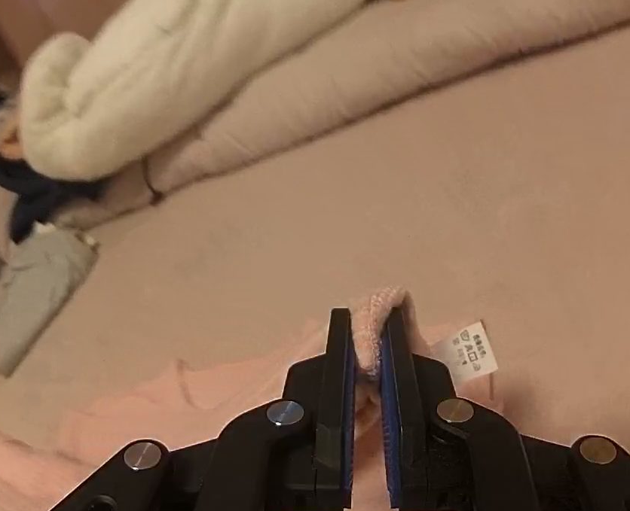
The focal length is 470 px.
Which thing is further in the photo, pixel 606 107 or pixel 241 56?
pixel 241 56

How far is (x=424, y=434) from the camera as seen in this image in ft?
0.26

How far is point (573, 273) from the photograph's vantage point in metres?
0.23

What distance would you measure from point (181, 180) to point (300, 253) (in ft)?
0.94

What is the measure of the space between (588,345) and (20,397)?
1.900 feet

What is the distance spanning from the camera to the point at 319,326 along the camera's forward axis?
306mm

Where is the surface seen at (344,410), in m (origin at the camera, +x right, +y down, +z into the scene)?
(0.005, 0.030, 0.086)

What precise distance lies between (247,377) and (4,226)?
0.72 metres

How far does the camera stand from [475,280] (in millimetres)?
271

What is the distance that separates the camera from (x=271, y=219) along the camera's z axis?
44.0 cm

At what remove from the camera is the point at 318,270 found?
1.165ft

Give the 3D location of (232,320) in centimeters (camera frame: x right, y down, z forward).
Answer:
(-6.6, 5.2, 36.7)

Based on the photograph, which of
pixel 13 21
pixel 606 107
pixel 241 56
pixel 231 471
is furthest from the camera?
pixel 13 21

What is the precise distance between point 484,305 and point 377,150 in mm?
216

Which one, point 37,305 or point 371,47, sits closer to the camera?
point 371,47

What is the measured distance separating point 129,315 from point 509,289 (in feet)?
1.21

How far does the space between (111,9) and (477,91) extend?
1.24 metres

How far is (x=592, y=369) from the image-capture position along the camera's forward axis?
0.19 meters

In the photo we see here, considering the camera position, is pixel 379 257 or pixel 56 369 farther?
pixel 56 369

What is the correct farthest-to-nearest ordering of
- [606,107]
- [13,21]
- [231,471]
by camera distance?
1. [13,21]
2. [606,107]
3. [231,471]

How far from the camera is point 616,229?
0.23m

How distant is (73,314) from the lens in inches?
20.88

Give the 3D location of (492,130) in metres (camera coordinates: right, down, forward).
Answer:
(0.146, -0.102, 0.355)
